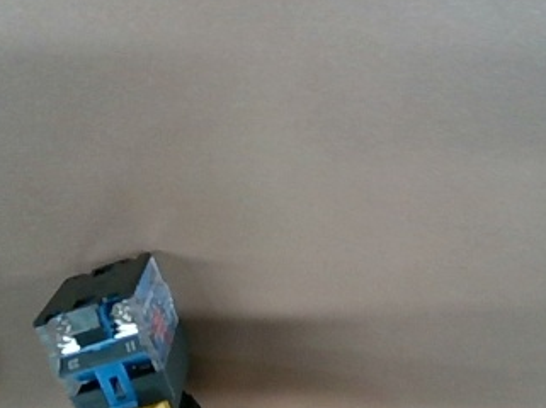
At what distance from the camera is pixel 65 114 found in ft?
0.637

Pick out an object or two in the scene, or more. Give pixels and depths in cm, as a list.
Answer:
- yellow button (133,383): 18.6 cm

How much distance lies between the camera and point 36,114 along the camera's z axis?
194mm

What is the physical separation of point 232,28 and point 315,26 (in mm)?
24

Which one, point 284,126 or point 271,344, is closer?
point 284,126

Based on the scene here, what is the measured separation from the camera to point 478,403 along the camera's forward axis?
228 mm

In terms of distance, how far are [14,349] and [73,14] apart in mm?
113

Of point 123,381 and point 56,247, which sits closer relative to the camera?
point 123,381

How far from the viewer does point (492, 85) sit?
0.640 feet

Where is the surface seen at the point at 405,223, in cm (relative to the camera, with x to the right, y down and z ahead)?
(4.1, 0.6, 20.8)

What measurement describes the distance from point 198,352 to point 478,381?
0.095m

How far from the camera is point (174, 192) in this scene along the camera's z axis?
0.665 ft

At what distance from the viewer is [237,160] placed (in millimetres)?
200

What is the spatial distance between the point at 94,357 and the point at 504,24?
0.150 m

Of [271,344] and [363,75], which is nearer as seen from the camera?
[363,75]

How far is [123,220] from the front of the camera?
0.205 meters

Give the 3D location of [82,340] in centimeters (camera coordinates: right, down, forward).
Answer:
(-5.4, 3.8, 18.4)

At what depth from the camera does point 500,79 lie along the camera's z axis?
194 millimetres
